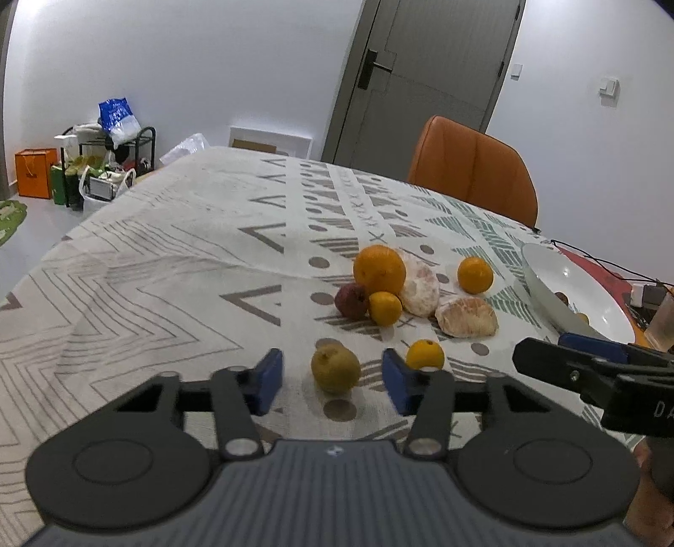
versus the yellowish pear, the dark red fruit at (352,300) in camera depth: farther
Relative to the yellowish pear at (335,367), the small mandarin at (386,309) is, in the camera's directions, 0.036 m to the right, 0.022 m up and 0.071 m forward.
